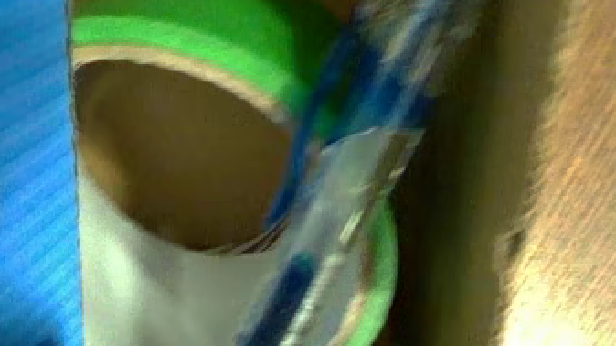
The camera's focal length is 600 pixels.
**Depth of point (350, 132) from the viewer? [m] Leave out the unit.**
0.089

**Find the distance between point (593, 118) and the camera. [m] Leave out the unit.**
0.171

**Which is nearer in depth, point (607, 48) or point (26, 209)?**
point (26, 209)

